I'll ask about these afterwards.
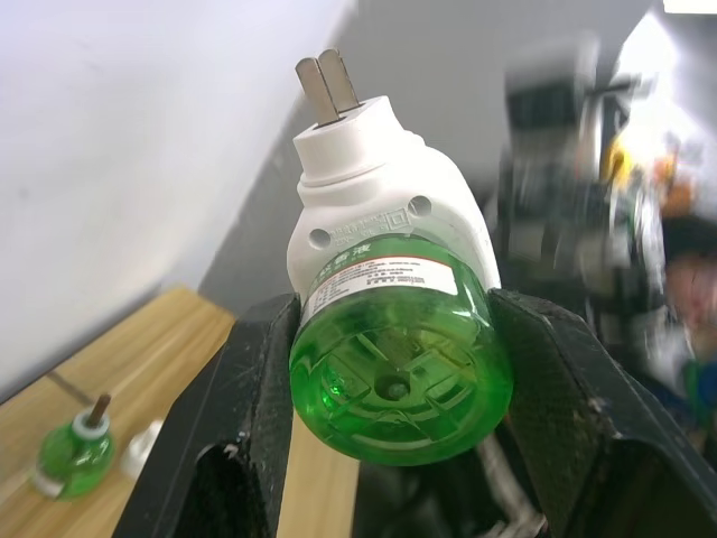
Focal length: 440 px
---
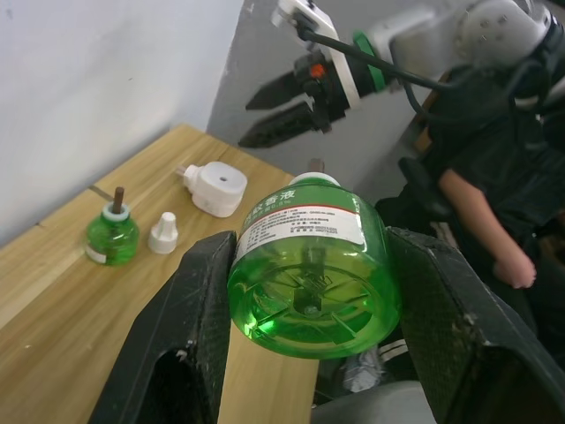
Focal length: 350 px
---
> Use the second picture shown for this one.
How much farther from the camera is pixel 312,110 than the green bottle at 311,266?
0.221m.
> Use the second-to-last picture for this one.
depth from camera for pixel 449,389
0.086m.
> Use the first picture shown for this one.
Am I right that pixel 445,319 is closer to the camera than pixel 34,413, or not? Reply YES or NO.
YES.
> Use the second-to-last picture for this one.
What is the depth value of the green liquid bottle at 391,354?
0.082m.
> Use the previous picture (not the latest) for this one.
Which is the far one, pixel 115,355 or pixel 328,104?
Pixel 115,355.
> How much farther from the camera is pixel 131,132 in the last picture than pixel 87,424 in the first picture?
0.129m.
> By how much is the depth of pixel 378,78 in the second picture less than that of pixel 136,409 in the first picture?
0.103m.
